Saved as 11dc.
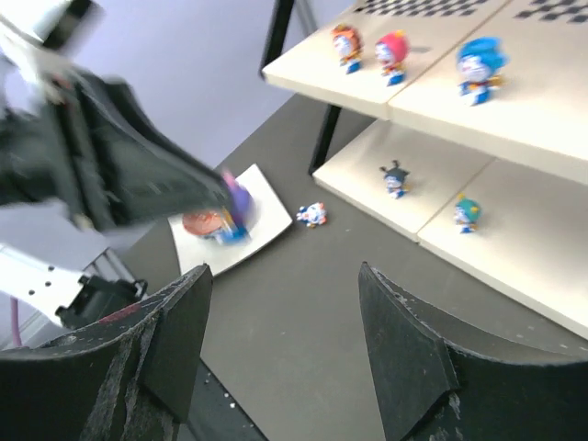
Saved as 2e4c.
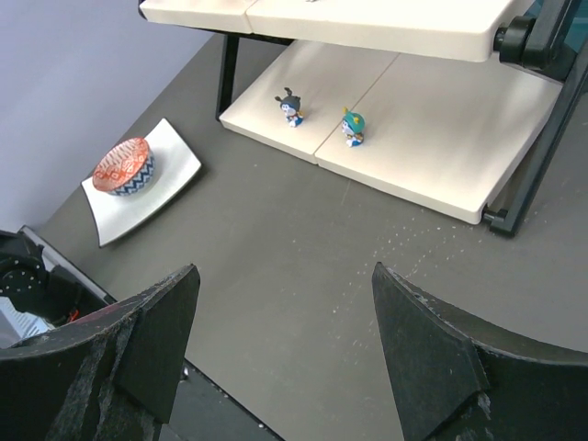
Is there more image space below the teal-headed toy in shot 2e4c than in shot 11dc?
yes
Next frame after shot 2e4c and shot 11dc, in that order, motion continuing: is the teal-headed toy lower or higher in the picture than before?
lower
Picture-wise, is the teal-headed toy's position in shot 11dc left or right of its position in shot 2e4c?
right
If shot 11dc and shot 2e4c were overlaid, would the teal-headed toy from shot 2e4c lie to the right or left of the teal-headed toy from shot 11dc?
left
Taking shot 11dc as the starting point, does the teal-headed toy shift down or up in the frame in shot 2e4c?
up
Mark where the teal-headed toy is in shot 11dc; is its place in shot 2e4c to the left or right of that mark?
left
